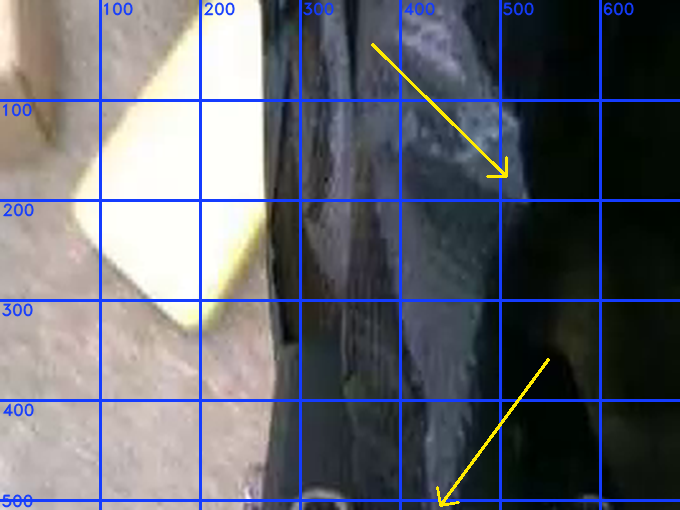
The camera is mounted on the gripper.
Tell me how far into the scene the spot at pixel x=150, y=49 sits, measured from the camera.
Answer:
40.9cm
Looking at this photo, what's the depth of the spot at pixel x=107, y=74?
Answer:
40.4cm
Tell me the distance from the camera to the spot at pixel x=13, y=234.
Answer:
37.7cm
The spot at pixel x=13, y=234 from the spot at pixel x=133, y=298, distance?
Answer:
6.1cm
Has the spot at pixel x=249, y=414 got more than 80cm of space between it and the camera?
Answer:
no
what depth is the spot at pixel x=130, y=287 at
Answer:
37.2cm
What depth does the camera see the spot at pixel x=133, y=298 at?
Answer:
37.1cm
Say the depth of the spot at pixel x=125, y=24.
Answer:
41.3cm
